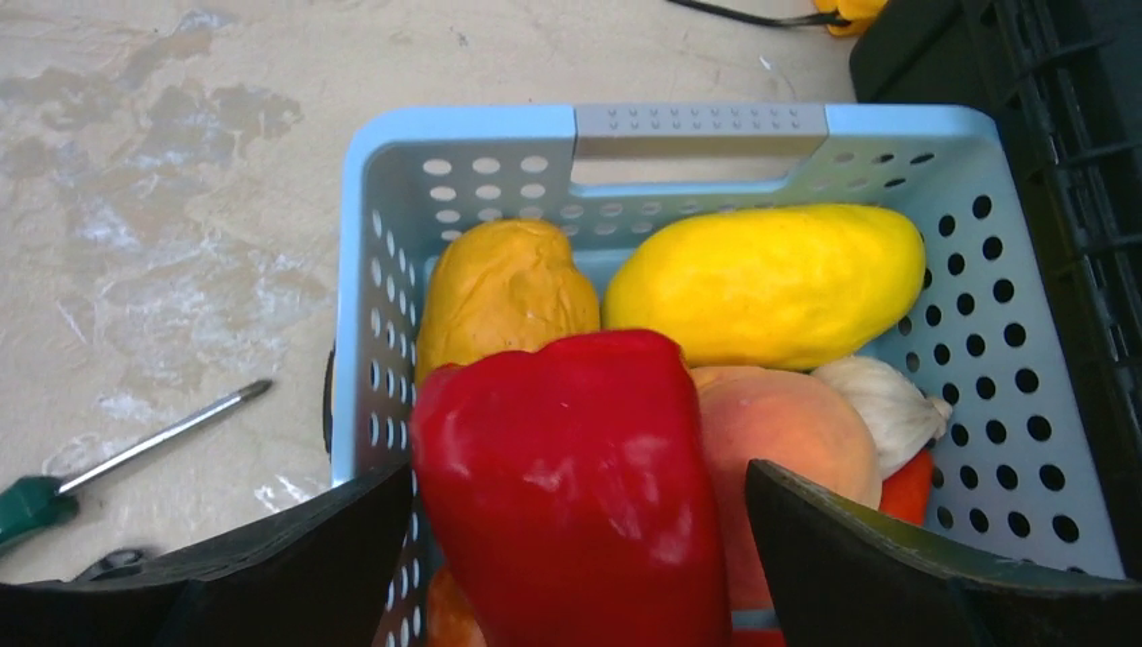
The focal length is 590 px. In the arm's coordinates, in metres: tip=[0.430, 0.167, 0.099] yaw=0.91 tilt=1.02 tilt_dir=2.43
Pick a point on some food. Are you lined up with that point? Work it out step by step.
Food: pixel (560, 465)
Going straight down, the gripper lands at: (572, 475)
Offset right in the picture ≈ -0.004 m
Offset up in the picture ≈ 0.001 m
Picture right, in the arm's axes = (cos(yaw), sin(yaw)) = (cos(0.91), sin(0.91)) = (0.614, 0.790)
Picture up, in the arm's axes = (-sin(yaw), cos(yaw)) = (-0.790, 0.614)
Move = offset right · picture right + offset up · picture up = -0.004 · (0.614, 0.790) + 0.001 · (-0.790, 0.614) = (-0.003, -0.003) m
Goal = tip + move = (0.430, 0.167) + (-0.003, -0.003) = (0.427, 0.164) m
Distance to move = √((-0.003)² + (-0.003)²) = 0.004 m
Lined up (within 0.02 m)? 0.004 < 0.02, so yes
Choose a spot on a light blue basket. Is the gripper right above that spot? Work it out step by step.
Light blue basket: pixel (450, 167)
Going straight down, the gripper lands at: (572, 475)
Offset right in the picture ≈ -0.037 m
Offset up in the picture ≈ 0.092 m
Picture right, in the arm's axes = (cos(yaw), sin(yaw)) = (cos(0.91), sin(0.91)) = (0.614, 0.790)
Picture up, in the arm's axes = (-sin(yaw), cos(yaw)) = (-0.790, 0.614)
Move = offset right · picture right + offset up · picture up = -0.037 · (0.614, 0.790) + 0.092 · (-0.790, 0.614) = (-0.095, 0.027) m
Goal = tip + move = (0.430, 0.167) + (-0.095, 0.027) = (0.335, 0.194) m
Distance to move = √((-0.095)² + 0.027²) = 0.099 m
Lined up (within 0.02 m)? 0.099 ≥ 0.02, so no
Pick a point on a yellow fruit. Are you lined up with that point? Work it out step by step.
Yellow fruit: pixel (770, 286)
Going straight down, the gripper lands at: (572, 475)
Offset right in the picture ≈ 0.069 m
Offset up in the picture ≈ 0.063 m
Picture right, in the arm's axes = (cos(yaw), sin(yaw)) = (cos(0.91), sin(0.91)) = (0.614, 0.790)
Picture up, in the arm's axes = (-sin(yaw), cos(yaw)) = (-0.790, 0.614)
Move = offset right · picture right + offset up · picture up = 0.069 · (0.614, 0.790) + 0.063 · (-0.790, 0.614) = (-0.007, 0.093) m
Goal = tip + move = (0.430, 0.167) + (-0.007, 0.093) = (0.423, 0.260) m
Distance to move = √((-0.007)² + 0.093²) = 0.093 m
Lined up (within 0.02 m)? 0.093 ≥ 0.02, so no
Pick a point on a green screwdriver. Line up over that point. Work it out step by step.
Green screwdriver: pixel (37, 502)
Going straight down, the gripper lands at: (572, 475)
Offset right in the picture ≈ -0.173 m
Offset up in the picture ≈ -0.006 m
Picture right, in the arm's axes = (cos(yaw), sin(yaw)) = (cos(0.91), sin(0.91)) = (0.614, 0.790)
Picture up, in the arm's axes = (-sin(yaw), cos(yaw)) = (-0.790, 0.614)
Move = offset right · picture right + offset up · picture up = -0.173 · (0.614, 0.790) + (-0.006) · (-0.790, 0.614) = (-0.101, -0.140) m
Goal = tip + move = (0.430, 0.167) + (-0.101, -0.140) = (0.329, 0.027) m
Distance to move = √((-0.101)² + (-0.140)²) = 0.173 m
Lined up to begin with (within 0.02 m)? 0.173 ≥ 0.02, so no
